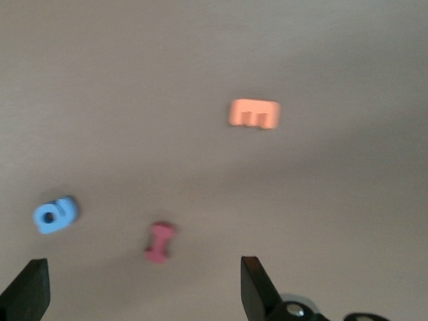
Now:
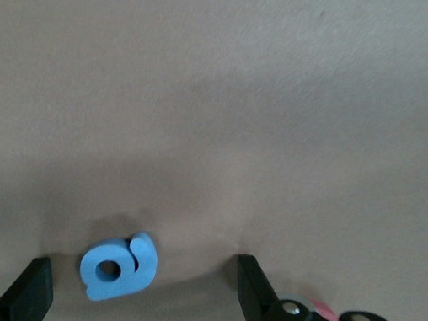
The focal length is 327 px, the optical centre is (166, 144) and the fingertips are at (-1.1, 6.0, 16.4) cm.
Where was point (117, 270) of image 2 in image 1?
[53, 217]
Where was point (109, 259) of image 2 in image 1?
[49, 211]
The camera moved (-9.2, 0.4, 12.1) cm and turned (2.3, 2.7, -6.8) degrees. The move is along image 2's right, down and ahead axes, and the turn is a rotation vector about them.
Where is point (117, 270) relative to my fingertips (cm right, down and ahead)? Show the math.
Match in image 1: (53, 217)
Lens distortion: small
Corrected for the turn = (53, 217) rotated by (-2.3, -2.7, 6.8) degrees = (25, 217)
Disparity in x = 25 − 117 = -92 px
Pixels from centre = 25 − 166 = -141 px
Depth = (focal length × move right − pixels from centre × move ahead) ÷ disparity = (327 × (-9.2) − (-141) × 12.1) ÷ (-92) = (-3008.4 − (-1706.1)) ÷ (-92) = -1302.3 ÷ (-92) = 14.2 cm
Right of the camera = (x − centre x) × depth ÷ focal length = (117 − 166) × 14.2 ÷ 327 = -2.1 cm
Down from the camera = (y − centre y) × depth ÷ focal length = (270 − 144) × 14.2 ÷ 327 = 5.5 cm
From the fingertips = (right, down, depth) − fingertips = (-2.1, 5.5, 14.2) − (-1.1, 6.0, 16.4) = (-1.0, -0.5, -2.2) cm
Is that point where the fingertips would close? yes
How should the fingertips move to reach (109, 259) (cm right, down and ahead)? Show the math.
Match in image 1: (49, 211)
Lens distortion: small
Corrected for the turn = (49, 211) rotated by (-2.3, -2.7, 6.8) degrees = (22, 210)
Disparity in x = 22 − 109 = -87 px
Pixels from centre = 22 − 166 = -144 px
Depth = (focal length × move right − pixels from centre × move ahead) ÷ disparity = (327 × (-9.2) − (-144) × 12.1) ÷ (-87) = (-3008.4 − (-1742.4)) ÷ (-87) = -1266 ÷ (-87) = 14.6 cm
Right of the camera = (x − centre x) × depth ÷ focal length = (109 − 166) × 14.6 ÷ 327 = -2.5 cm
Down from the camera = (y − centre y) × depth ÷ focal length = (259 − 144) × 14.6 ÷ 327 = 5.1 cm
From the fingertips = (right, down, depth) − fingertips = (-2.5, 5.1, 14.6) − (-1.1, 6.0, 16.4) = (-1.4, -0.9, -1.8) cm
Is that point where the fingertips would close? maybe
